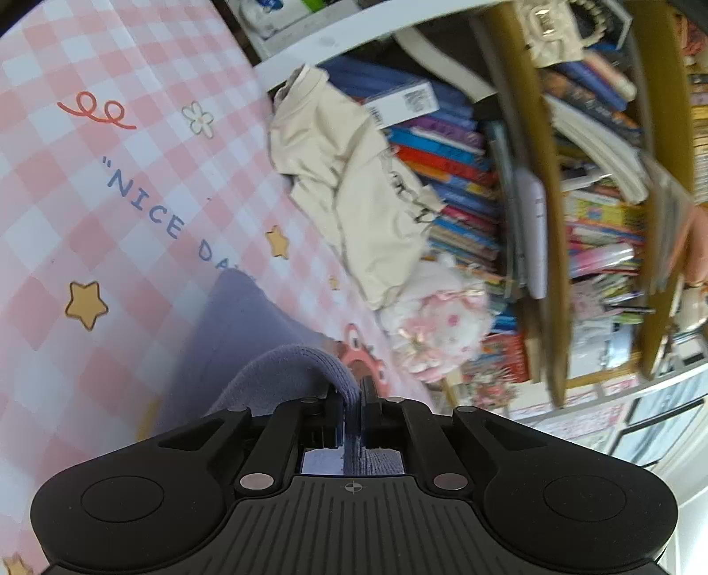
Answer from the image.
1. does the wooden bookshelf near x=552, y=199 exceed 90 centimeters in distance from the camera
nope
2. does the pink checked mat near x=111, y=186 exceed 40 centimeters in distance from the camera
nope
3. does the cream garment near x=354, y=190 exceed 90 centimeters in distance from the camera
nope
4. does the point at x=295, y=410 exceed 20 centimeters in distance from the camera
nope
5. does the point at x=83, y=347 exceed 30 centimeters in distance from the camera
nope
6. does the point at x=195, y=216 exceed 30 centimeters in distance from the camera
nope
